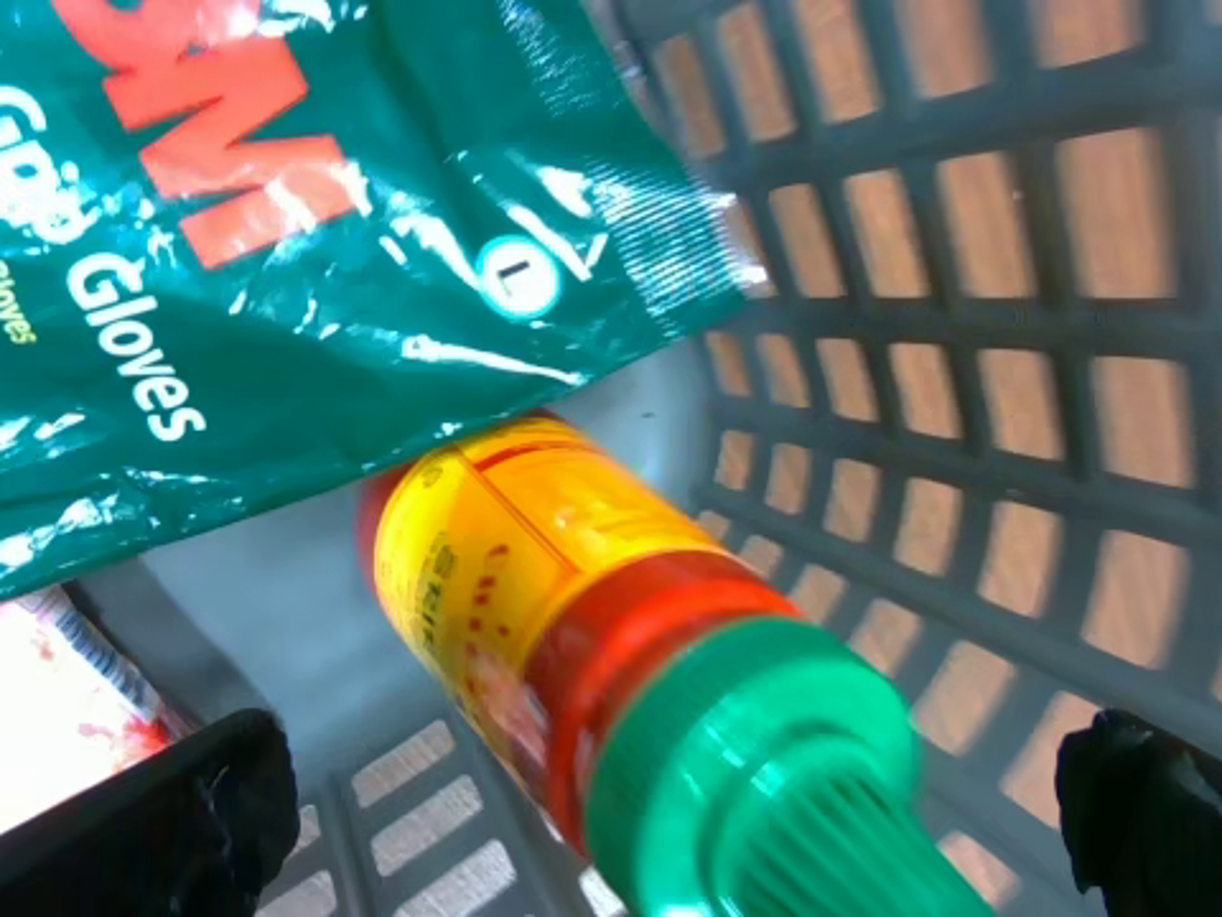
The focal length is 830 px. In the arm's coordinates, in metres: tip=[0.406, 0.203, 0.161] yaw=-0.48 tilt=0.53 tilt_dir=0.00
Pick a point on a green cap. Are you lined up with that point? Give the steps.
Green cap: pixel (752, 790)
Where the gripper would land: (681, 752)
Error right in the picture: about 0.004 m
Error up in the picture: about -0.001 m
Picture right, in the arm's axes = (cos(yaw), sin(yaw)) = (cos(-0.48), sin(-0.48)) = (0.887, -0.462)
Picture up, in the arm's axes = (-sin(yaw), cos(yaw)) = (0.462, 0.887)
Move = error right * picture right + error up * picture up = 0.004 * (0.887, -0.462) + (-0.001) * (0.462, 0.887) = (0.003, -0.003) m
New position = tip + move = (0.406, 0.203) + (0.003, -0.003) = (0.409, 0.200) m
Distance to move = sqrt(0.003^2 + (-0.003)^2) = 0.004 m
Lined up (within 0.02 m)? 0.004 < 0.02, so yes
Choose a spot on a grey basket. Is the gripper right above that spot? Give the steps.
Grey basket: pixel (1062, 571)
Where the gripper would land: (681, 752)
Error right in the picture: about 0.091 m
Error up in the picture: about 0.000 m
Picture right, in the arm's axes = (cos(yaw), sin(yaw)) = (cos(-0.48), sin(-0.48)) = (0.887, -0.462)
Picture up, in the arm's axes = (-sin(yaw), cos(yaw)) = (0.462, 0.887)
Move = error right * picture right + error up * picture up = 0.091 * (0.887, -0.462) + 0.000 * (0.462, 0.887) = (0.081, -0.042) m
New position = tip + move = (0.406, 0.203) + (0.081, -0.042) = (0.487, 0.161) m
Distance to move = sqrt(0.081^2 + (-0.042)^2) = 0.091 m
Lined up (within 0.02 m)? 0.091 >= 0.02, so no
